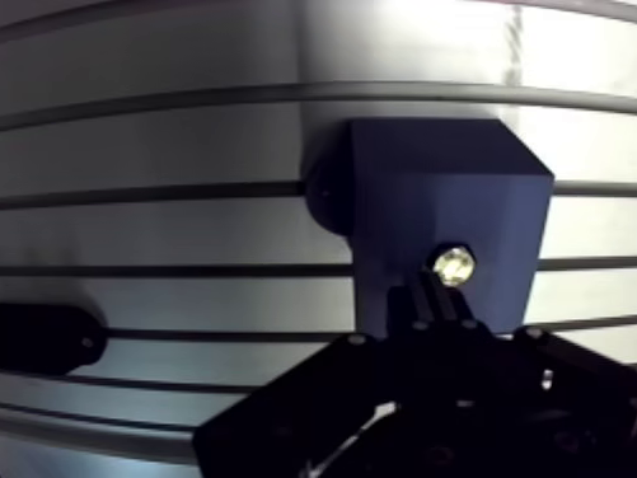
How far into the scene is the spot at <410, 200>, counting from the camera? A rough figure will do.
17 cm
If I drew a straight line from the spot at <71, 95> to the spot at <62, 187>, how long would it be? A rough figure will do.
5 cm
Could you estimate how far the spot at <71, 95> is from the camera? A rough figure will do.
22 cm
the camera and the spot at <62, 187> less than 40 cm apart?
Yes
